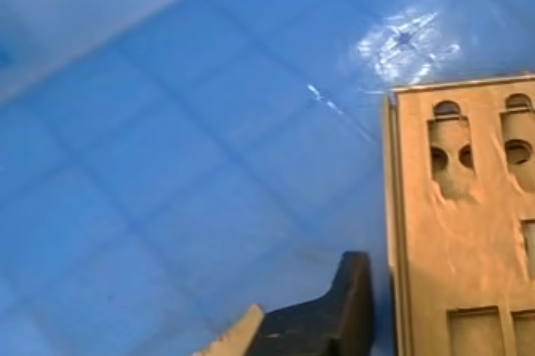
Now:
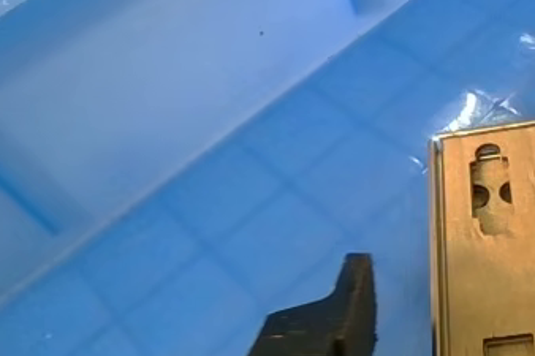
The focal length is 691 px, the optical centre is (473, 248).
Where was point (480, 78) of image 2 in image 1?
out of view
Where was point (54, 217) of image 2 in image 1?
[10, 51]
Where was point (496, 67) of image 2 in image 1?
out of view
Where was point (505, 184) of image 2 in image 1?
moved
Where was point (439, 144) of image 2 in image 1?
moved
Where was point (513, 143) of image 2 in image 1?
moved
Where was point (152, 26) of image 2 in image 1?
out of view
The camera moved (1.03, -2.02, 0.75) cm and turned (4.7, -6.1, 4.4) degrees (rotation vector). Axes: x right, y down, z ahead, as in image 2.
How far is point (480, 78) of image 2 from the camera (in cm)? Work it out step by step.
Same point in image 1: out of view, so can't triangulate
Estimated depth ~ 22.1 cm
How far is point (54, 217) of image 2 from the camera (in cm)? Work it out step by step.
Same point in image 1: (10, 51)
Lens distortion: too large to triangulate
Estimated depth ~ 19.5 cm
